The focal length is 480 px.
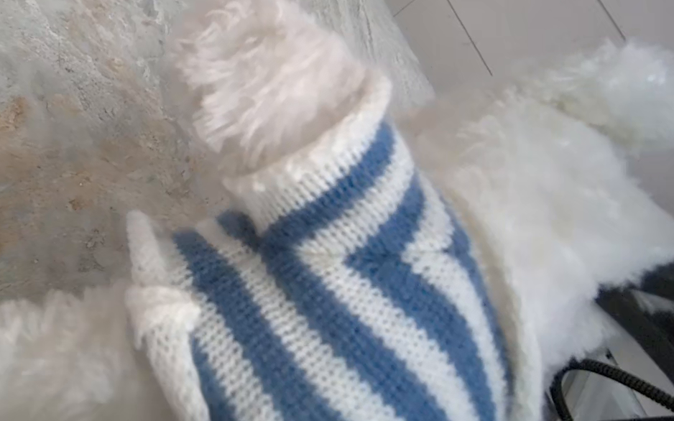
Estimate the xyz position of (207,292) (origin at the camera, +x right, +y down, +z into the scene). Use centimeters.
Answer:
(-2.9, 1.7, 10.5)

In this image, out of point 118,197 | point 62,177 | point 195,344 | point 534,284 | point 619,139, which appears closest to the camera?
point 195,344

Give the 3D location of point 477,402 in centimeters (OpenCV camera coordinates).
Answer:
(2.9, 4.0, 12.5)

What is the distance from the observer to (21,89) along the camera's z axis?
0.788ft

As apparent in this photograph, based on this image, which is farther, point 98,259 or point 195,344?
point 98,259

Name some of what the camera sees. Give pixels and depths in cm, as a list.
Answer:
- blue-and-white striped knitted sweater [323, 333]: 10.6 cm

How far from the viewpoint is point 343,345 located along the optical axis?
10.7 centimetres

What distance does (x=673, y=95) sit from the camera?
0.180 meters

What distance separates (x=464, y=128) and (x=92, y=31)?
0.251 metres

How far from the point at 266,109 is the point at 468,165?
0.078 metres

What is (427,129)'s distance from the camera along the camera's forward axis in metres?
0.181

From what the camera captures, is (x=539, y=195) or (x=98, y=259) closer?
(x=539, y=195)

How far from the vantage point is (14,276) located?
20.5cm

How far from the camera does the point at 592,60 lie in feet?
0.585

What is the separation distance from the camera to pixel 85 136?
263 mm

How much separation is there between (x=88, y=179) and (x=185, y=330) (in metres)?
0.198

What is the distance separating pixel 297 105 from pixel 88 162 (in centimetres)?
20.1

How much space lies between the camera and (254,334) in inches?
4.03
